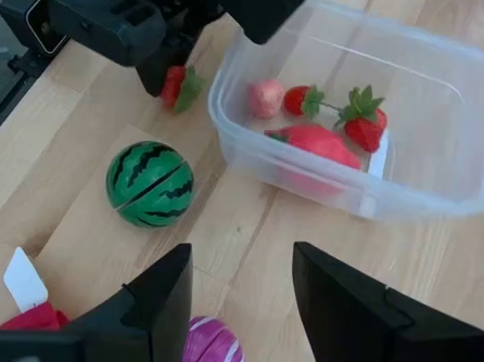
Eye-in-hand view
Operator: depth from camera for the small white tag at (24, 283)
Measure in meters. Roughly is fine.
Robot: about 0.25 meters
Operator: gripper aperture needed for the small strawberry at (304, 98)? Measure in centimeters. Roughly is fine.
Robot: about 3 centimeters
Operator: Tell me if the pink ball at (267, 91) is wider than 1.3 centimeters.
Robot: yes
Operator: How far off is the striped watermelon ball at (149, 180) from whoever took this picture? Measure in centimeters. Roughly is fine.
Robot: about 22 centimeters
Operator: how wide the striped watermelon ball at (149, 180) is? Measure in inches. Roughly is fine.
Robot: about 2 inches
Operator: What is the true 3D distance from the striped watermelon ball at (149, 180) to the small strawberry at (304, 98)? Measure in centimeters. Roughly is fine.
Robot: about 15 centimeters
